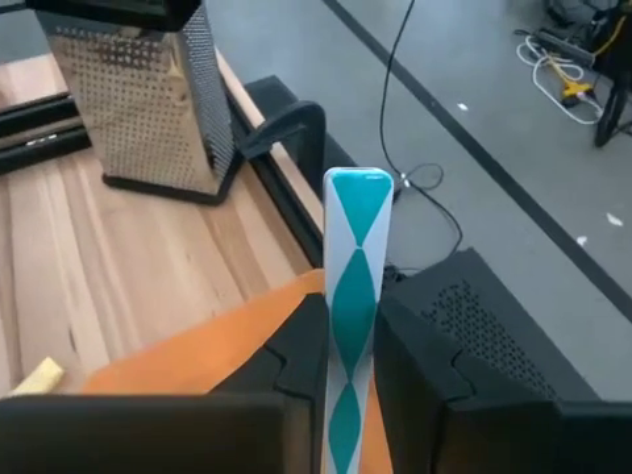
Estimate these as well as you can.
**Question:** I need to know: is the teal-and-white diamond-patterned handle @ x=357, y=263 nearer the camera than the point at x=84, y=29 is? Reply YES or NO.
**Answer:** YES.

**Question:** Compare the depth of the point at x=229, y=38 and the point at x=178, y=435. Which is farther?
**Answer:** The point at x=229, y=38.

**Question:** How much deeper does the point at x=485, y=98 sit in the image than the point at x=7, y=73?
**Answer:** 133.6 cm.

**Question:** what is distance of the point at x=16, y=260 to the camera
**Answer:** 37.8 cm.

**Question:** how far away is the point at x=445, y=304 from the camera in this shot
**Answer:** 55.5 cm.

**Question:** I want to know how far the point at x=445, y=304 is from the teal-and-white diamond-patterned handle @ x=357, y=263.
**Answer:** 49.5 cm.

